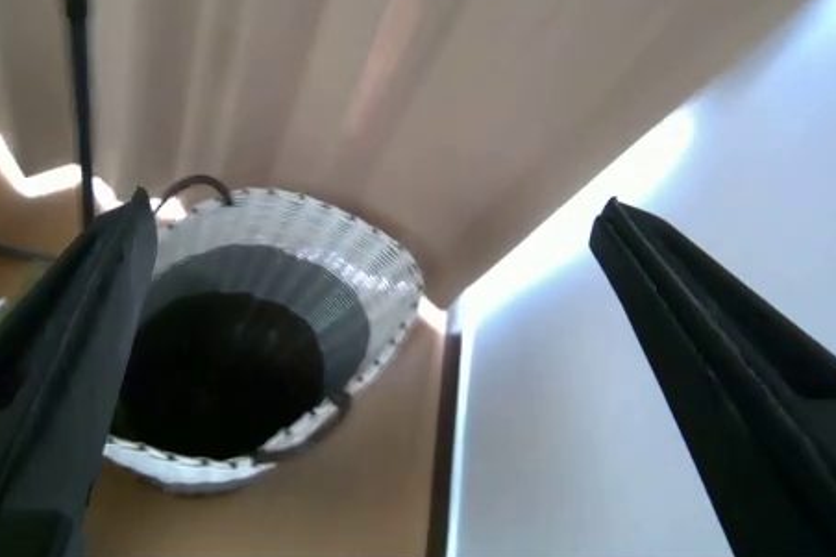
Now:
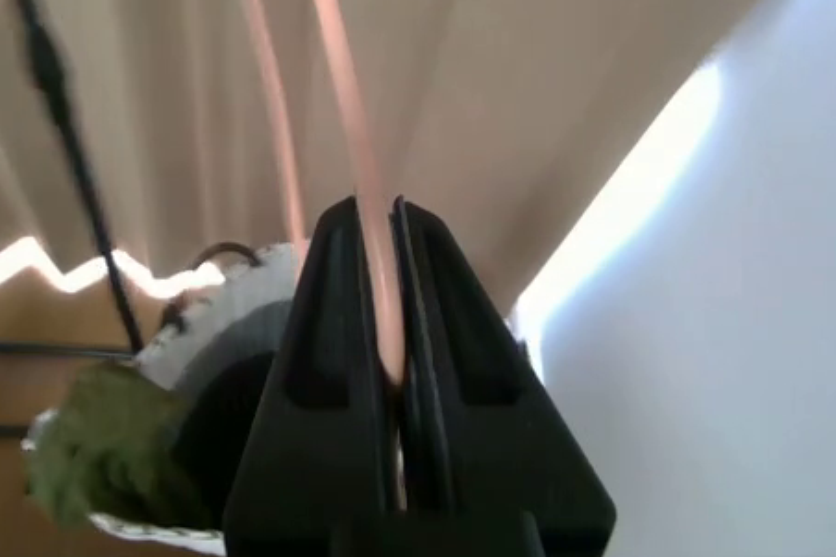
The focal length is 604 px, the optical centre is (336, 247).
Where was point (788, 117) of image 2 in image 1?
[747, 169]
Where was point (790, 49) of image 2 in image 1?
[763, 107]
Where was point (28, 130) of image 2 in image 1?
[21, 22]
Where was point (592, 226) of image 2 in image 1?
[549, 235]
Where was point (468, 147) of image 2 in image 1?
[451, 136]
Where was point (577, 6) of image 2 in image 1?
[584, 24]
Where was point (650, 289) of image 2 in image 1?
[589, 302]
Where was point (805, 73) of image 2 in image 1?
[770, 131]
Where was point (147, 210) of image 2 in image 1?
[125, 130]
